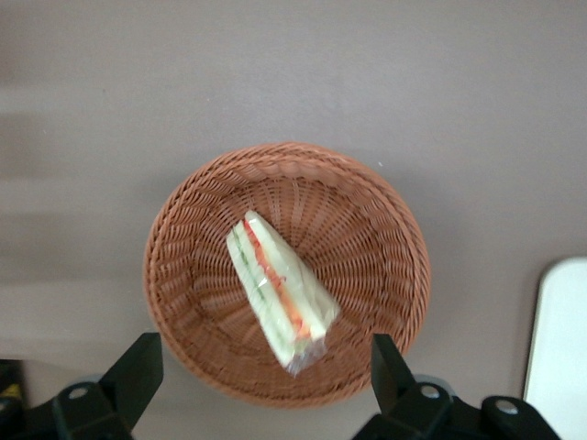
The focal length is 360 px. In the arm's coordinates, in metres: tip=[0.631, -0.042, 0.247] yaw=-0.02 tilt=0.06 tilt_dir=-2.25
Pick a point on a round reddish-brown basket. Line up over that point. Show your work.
Round reddish-brown basket: at (341, 215)
Where the gripper would land: (291, 227)
Gap right in the picture ≈ 0.053 m
Gap up in the picture ≈ 0.013 m
Picture right, in the arm's axes = (cos(yaw), sin(yaw)) = (cos(-0.02), sin(-0.02)) = (1.000, -0.020)
Picture up, in the arm's axes = (-sin(yaw), cos(yaw)) = (0.020, 1.000)
Move = gap right * picture right + gap up * picture up = 0.053 * (1.000, -0.020) + 0.013 * (0.020, 1.000) = (0.053, 0.012) m
Goal = tip + move = (0.631, -0.042) + (0.053, 0.012) = (0.684, -0.030) m
Length of the move = sqrt(0.053^2 + 0.012^2) = 0.054 m
Lined up before moving (within 0.02 m)? 0.054 >= 0.02, so no
